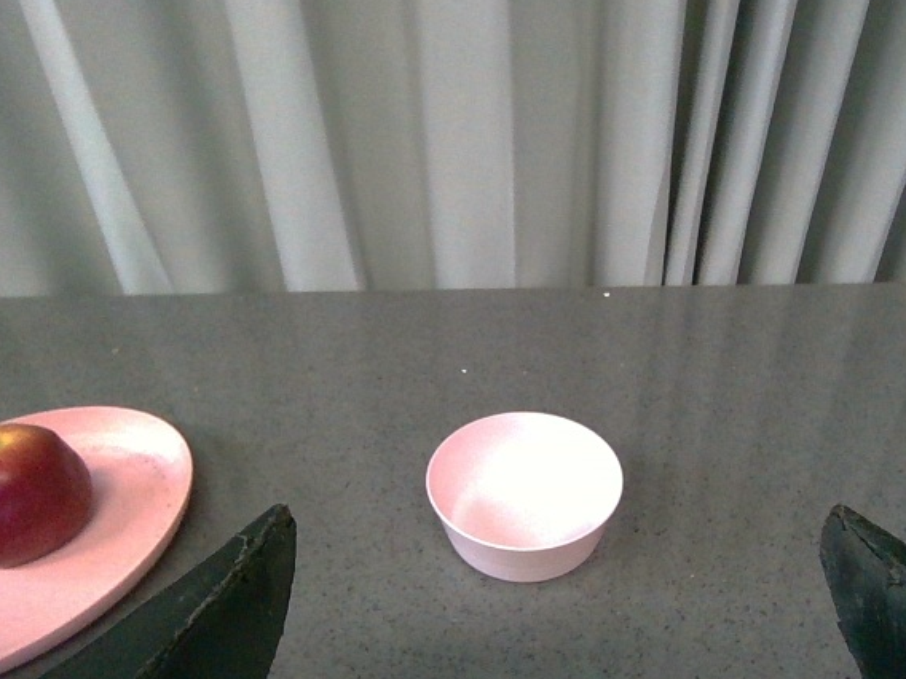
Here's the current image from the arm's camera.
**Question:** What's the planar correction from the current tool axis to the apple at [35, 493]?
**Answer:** left 29.0 cm, down 17.7 cm

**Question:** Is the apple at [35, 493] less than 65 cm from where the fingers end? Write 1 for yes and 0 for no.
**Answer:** 1

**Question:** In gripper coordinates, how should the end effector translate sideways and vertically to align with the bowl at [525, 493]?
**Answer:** right 0.5 cm, down 22.0 cm

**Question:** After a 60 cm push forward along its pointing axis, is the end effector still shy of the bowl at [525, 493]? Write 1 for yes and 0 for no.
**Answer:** 0

